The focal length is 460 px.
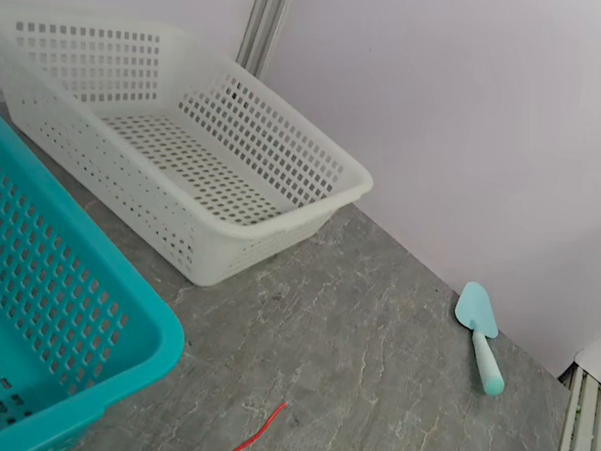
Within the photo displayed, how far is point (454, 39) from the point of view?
0.67m

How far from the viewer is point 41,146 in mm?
570

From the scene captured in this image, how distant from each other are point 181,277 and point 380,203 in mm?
394

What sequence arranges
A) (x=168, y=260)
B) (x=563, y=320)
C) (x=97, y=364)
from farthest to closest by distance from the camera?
(x=563, y=320)
(x=168, y=260)
(x=97, y=364)

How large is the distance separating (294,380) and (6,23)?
0.42 meters

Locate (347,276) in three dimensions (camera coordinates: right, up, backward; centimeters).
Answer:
(6.3, -6.1, -60.4)

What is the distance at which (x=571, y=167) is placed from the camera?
0.60 metres

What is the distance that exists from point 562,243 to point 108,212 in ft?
1.89

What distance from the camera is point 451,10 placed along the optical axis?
26.05 inches

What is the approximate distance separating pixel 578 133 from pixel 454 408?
39.3 cm

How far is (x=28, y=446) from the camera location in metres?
0.25

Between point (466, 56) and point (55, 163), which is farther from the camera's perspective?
point (466, 56)

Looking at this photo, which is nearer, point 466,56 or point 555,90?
point 555,90

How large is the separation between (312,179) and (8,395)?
0.37 metres

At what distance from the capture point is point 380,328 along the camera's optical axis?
551 mm

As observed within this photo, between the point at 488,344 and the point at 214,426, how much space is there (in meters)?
0.38

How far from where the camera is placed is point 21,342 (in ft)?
1.29

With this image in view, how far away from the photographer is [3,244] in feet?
1.32

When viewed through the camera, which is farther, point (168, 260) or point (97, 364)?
point (168, 260)

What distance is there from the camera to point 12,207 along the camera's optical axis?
0.39 metres

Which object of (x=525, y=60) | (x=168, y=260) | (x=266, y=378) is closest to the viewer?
(x=266, y=378)

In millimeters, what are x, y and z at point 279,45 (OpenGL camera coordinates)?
(-26, 287, -855)

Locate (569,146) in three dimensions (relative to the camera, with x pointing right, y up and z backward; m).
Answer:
(0.379, 0.108, -0.595)
